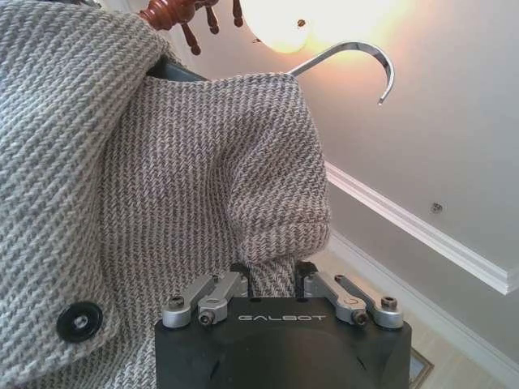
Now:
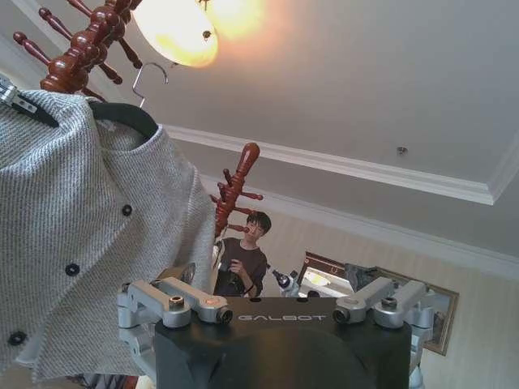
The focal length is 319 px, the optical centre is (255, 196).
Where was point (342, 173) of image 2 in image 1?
[369, 206]
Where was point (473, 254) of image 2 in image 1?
[464, 334]
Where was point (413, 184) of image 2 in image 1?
[434, 244]
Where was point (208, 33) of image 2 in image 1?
[302, 22]
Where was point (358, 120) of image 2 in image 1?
[407, 161]
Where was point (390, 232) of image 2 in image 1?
[390, 281]
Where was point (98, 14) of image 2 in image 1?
out of view
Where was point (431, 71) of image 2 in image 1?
[503, 141]
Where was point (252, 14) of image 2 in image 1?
[350, 21]
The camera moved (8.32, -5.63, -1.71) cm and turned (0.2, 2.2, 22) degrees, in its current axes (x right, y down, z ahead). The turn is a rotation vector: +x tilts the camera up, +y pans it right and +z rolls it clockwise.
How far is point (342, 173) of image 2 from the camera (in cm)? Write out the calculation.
Same point in image 1: (369, 206)
Lens distortion: small
With the camera's turn undone = (369, 206) rotated by (-0.2, -2.2, -22) degrees = (351, 166)
Disparity in x = 351 - 342 = 9 px, too small to triangulate
Depth ≈ 302.2 cm
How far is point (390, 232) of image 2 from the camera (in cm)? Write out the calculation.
Same point in image 1: (390, 281)
Lens distortion: small
With the camera's turn undone = (390, 281) rotated by (-0.2, -2.2, -22) degrees = (398, 227)
Disparity in x = 398 - 390 = 8 px, too small to triangulate
Depth ≈ 360.5 cm
